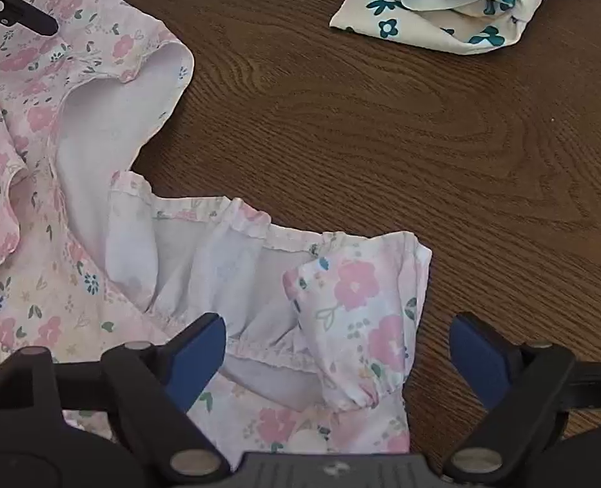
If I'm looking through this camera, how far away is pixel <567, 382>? 7 centimeters.
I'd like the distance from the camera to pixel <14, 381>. 8 centimeters.
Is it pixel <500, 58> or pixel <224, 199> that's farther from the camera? Pixel <500, 58>.
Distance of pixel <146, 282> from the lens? 19 centimeters.
